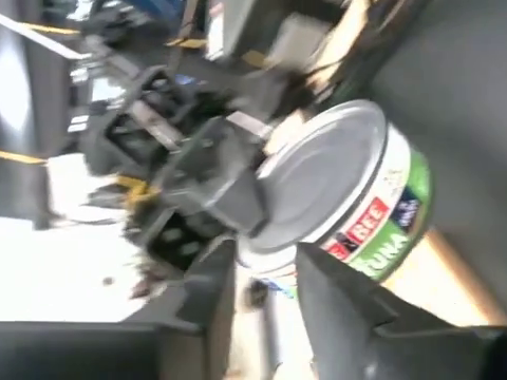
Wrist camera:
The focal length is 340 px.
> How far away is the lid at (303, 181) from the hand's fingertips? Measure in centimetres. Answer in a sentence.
Distance from the claw tips to the lid at (303, 181) is estimated at 8.2 centimetres.
